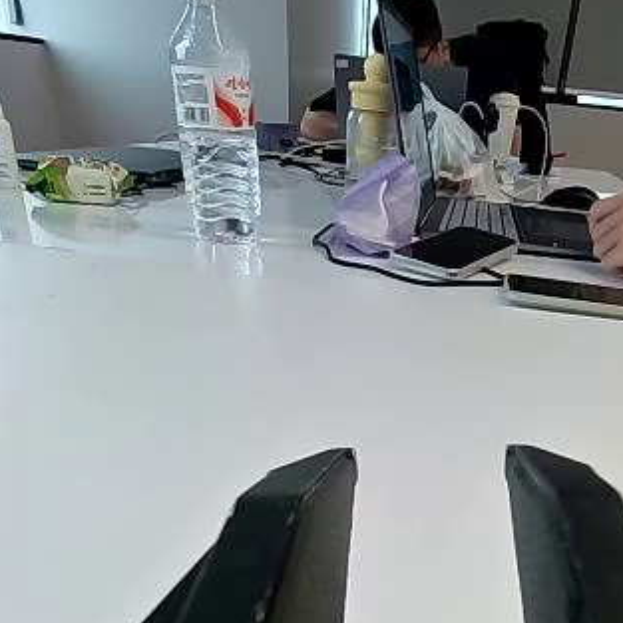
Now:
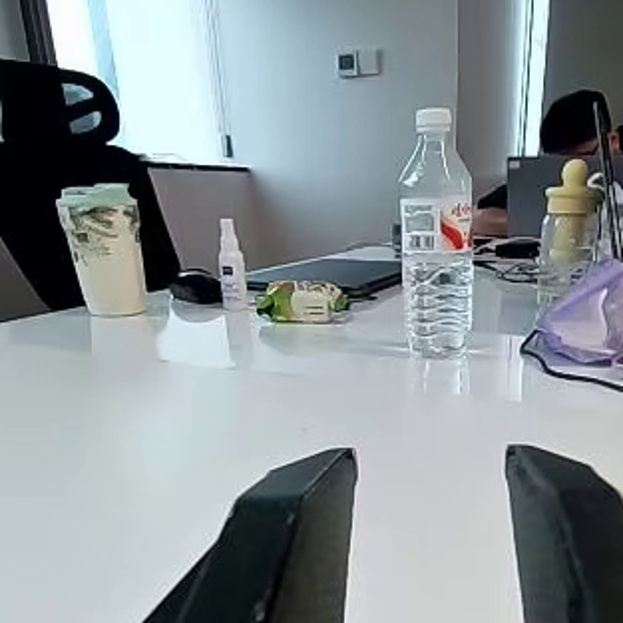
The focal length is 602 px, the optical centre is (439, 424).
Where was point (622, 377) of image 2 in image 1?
[397, 266]
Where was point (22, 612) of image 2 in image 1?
out of view
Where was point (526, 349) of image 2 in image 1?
[318, 240]
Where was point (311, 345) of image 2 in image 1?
[93, 228]
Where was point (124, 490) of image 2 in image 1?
out of view
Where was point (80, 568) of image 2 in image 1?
out of view
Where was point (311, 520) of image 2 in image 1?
on the gripper
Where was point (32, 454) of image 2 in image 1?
out of view
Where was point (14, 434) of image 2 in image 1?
out of view
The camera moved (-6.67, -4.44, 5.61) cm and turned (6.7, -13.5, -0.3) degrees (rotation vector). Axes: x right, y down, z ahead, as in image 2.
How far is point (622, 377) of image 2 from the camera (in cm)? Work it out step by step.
In image 1: (397, 266)
Lens distortion: small
Without the rotation = (397, 266) rotated by (-6.7, 13.5, 0.3) degrees = (540, 338)
Disparity in x = 540 − 622 = -82 px
Pixels from centre = 540 − 439 = 101 px
Depth = (focal length × move right − pixels from centre × move ahead) ÷ disparity = (602 × (-6.67) − 101 × 5.61) ÷ (-82) = (-4015.34 − 566.61) ÷ (-82) = -4581.95 ÷ (-82) = 55.9 cm
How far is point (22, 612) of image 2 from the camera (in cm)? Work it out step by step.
In image 1: out of view, so can't triangulate
Depth ≈ 25.7 cm
